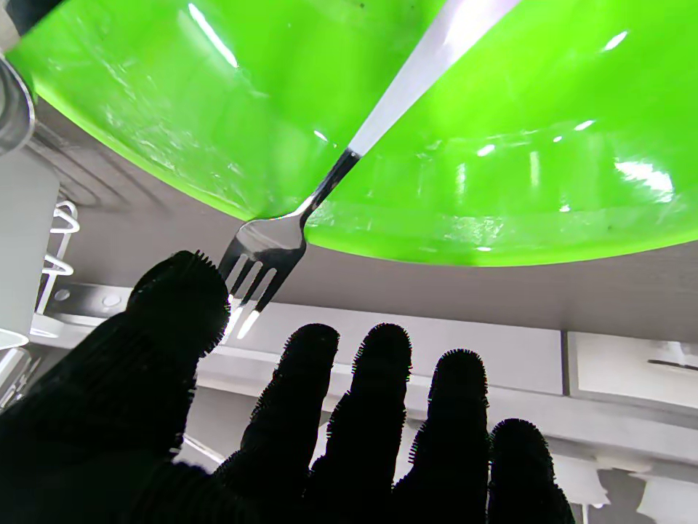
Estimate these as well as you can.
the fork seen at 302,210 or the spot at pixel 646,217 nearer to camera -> the spot at pixel 646,217
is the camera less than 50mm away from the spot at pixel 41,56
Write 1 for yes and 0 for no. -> 0
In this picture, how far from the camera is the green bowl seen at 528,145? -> 123mm
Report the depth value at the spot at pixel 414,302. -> 347mm
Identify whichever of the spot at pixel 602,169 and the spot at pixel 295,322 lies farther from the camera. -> the spot at pixel 295,322
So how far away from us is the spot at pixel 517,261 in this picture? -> 125mm
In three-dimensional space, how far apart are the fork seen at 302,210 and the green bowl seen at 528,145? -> 71mm
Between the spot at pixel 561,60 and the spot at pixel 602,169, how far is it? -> 32mm
